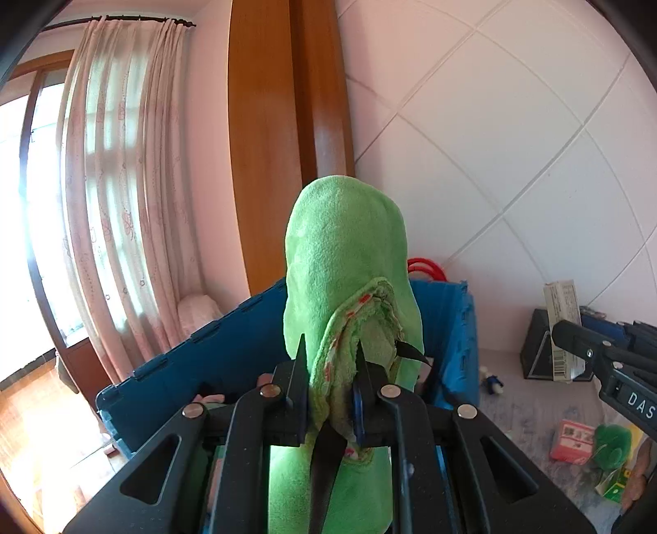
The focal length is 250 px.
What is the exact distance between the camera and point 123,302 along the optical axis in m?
0.901

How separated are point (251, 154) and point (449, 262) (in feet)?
2.223

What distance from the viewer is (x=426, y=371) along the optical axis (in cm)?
47.5

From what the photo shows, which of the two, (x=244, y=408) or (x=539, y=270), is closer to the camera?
(x=244, y=408)

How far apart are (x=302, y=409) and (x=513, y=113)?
2.488 feet

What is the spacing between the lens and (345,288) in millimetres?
96

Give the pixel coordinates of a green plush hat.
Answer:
[349,255]

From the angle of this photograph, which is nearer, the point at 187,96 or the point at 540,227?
the point at 540,227

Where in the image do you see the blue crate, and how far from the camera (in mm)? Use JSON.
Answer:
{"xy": [229, 352], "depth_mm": 407}

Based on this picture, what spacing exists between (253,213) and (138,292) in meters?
0.757

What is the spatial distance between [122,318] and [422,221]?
1.325m

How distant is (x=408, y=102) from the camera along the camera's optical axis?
1.814 ft

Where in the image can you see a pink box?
[572,441]

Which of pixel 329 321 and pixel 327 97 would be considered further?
pixel 327 97

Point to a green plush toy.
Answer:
(611, 445)

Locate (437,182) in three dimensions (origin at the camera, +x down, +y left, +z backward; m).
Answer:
(-0.257, -0.297, -0.601)

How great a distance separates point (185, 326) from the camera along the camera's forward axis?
3.555 ft

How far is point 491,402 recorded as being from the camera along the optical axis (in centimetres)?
46.8

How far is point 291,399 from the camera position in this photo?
0.076 metres

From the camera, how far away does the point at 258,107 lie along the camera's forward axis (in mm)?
628

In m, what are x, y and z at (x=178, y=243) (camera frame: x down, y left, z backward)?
(-0.184, 0.798, -1.182)
